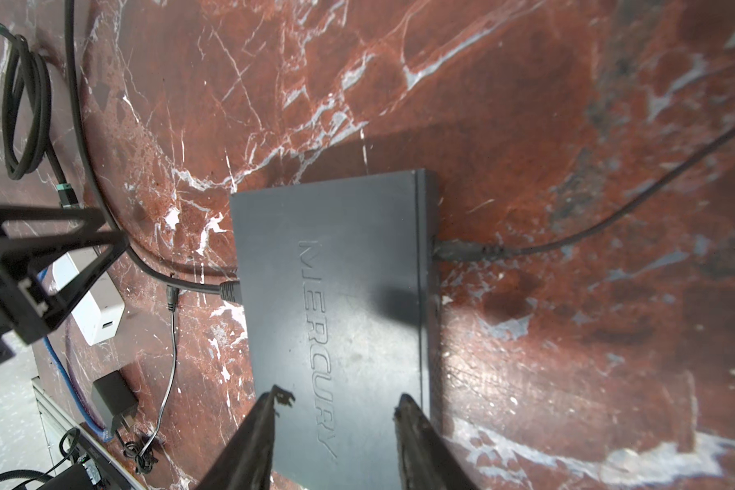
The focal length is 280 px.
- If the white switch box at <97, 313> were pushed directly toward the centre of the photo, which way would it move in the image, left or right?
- Right.
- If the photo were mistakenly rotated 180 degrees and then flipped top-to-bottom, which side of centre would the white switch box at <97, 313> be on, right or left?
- Right.
